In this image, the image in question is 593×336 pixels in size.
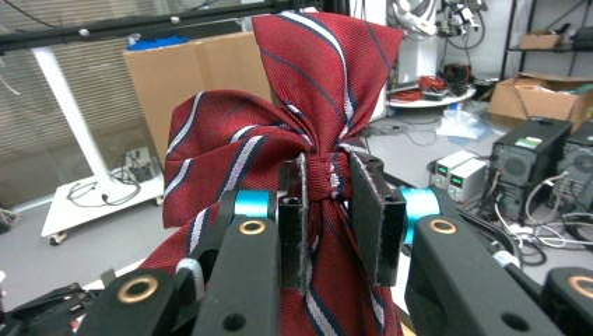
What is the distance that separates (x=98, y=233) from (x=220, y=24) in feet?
4.662

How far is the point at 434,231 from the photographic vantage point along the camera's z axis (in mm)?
68

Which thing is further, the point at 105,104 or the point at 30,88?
the point at 105,104

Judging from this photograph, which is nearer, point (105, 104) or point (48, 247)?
point (48, 247)

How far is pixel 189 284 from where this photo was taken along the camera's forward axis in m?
0.062

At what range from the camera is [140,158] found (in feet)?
6.906

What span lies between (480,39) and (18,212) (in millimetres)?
3979

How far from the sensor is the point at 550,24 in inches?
97.82

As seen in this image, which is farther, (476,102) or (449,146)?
(476,102)

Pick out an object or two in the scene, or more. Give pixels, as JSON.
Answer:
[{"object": "red striped bow tie", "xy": [308, 140]}]

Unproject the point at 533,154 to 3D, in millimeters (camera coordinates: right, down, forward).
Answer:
(953, -54, 1209)

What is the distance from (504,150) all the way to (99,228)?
2.124 meters

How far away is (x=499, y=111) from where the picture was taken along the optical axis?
7.308 feet

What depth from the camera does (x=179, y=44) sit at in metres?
1.598

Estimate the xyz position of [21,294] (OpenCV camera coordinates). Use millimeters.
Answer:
(-1239, 571, 1363)

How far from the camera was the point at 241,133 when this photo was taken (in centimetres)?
13.3

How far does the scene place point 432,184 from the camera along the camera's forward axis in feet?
5.549

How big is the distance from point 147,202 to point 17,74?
1067 mm
